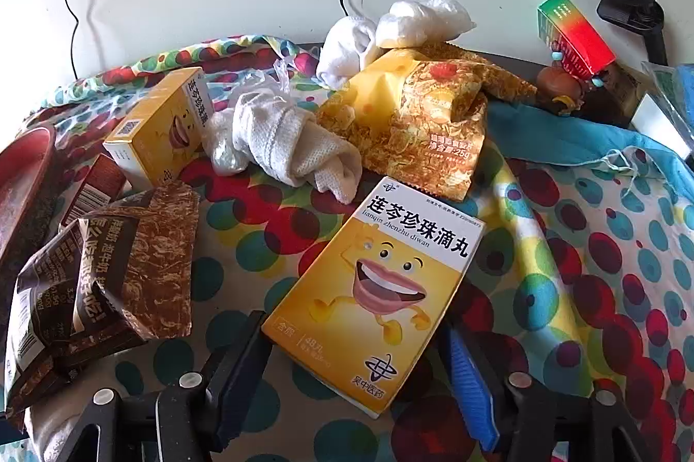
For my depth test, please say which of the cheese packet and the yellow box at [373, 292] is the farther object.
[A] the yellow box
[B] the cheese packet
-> B
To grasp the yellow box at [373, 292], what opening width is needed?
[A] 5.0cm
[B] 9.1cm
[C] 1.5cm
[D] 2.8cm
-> A
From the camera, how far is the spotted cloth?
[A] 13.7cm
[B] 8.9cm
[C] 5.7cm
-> A
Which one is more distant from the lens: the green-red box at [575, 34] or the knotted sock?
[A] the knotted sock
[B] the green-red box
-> B
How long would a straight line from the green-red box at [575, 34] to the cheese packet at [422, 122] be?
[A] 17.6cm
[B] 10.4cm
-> A
